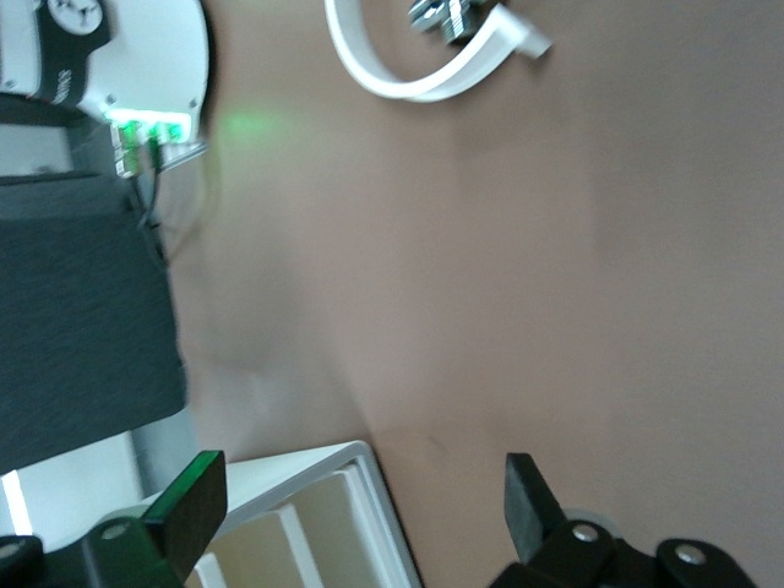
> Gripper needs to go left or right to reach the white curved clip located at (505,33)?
Right
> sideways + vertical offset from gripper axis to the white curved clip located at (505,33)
Right: 6.5 centimeters, up: 18.8 centimeters
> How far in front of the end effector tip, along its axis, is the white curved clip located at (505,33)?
8.9 centimeters
